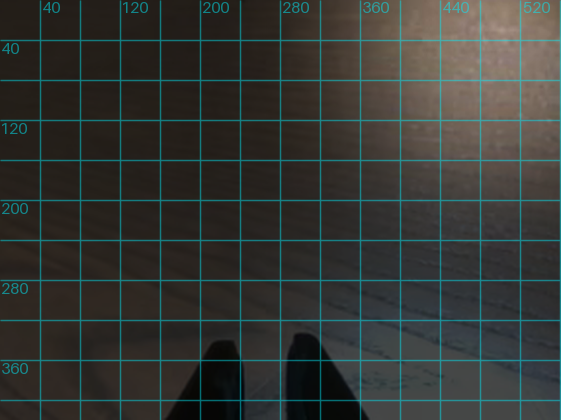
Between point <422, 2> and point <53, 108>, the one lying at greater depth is point <53, 108>.
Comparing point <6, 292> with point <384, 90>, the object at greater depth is point <6, 292>.
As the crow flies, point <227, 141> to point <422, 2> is 4 in.
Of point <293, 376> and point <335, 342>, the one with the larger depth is point <335, 342>.
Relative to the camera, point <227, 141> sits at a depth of 11 in.
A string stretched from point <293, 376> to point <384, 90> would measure 7 in.
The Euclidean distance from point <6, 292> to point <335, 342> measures 8 in.
